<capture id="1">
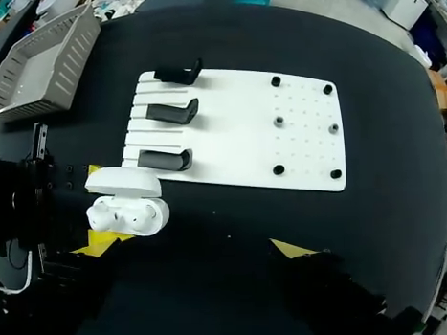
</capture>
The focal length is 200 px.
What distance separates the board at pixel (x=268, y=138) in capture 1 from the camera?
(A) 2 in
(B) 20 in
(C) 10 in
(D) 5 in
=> C
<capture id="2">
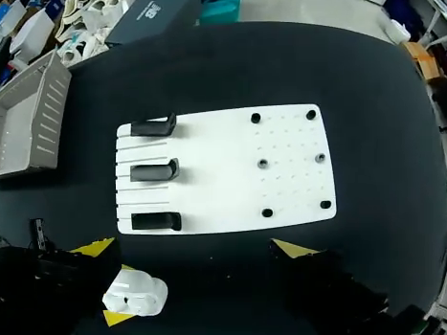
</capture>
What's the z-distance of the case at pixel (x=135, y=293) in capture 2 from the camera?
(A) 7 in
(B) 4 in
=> B
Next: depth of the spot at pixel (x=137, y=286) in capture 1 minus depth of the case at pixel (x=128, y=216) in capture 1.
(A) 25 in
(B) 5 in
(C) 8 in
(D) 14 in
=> B
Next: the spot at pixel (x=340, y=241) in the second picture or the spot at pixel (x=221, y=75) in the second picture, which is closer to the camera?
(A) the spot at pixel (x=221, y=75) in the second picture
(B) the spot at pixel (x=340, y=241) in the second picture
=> B
